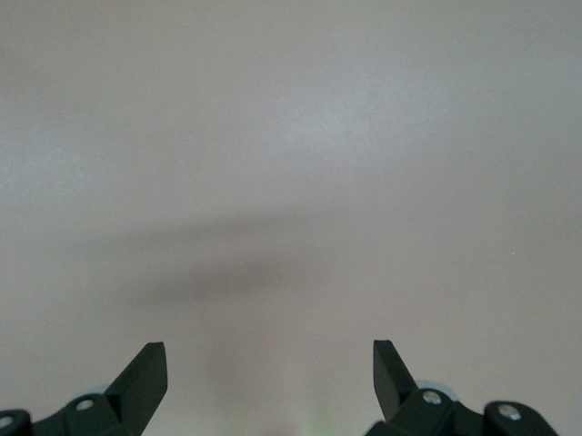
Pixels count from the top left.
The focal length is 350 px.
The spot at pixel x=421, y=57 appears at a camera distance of 57 cm.
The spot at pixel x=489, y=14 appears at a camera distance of 55 cm.
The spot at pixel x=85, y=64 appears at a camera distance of 57 cm.
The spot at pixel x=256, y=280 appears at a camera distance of 63 cm.
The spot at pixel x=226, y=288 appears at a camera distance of 63 cm.
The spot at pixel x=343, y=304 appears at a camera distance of 63 cm.
